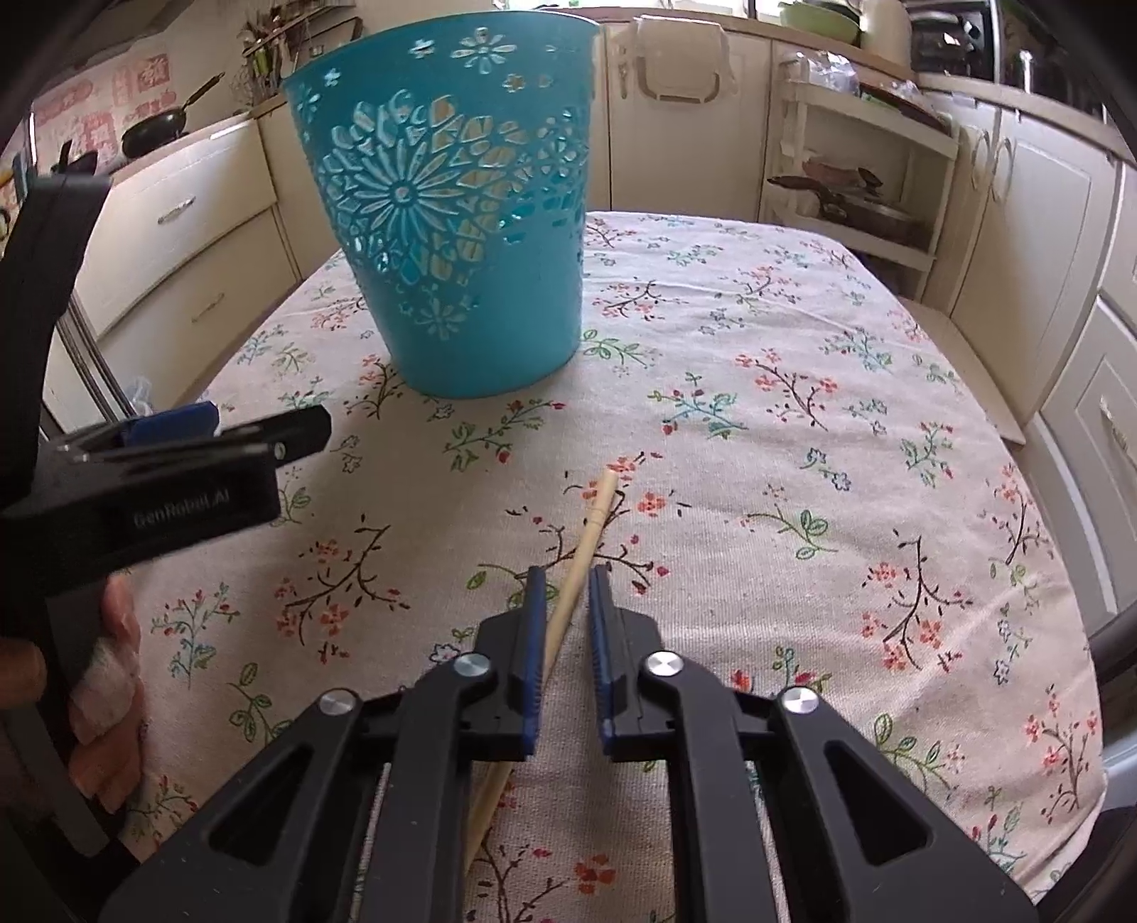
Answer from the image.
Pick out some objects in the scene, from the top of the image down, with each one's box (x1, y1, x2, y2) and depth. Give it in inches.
teal plastic basket: [284, 11, 599, 398]; 4.1 in
white cabinet: [606, 24, 771, 221]; 31.3 in
white cabinet: [586, 30, 613, 210]; 36.0 in
white cabinet: [257, 105, 339, 278]; 44.0 in
black frying pan: [767, 170, 920, 246]; 22.7 in

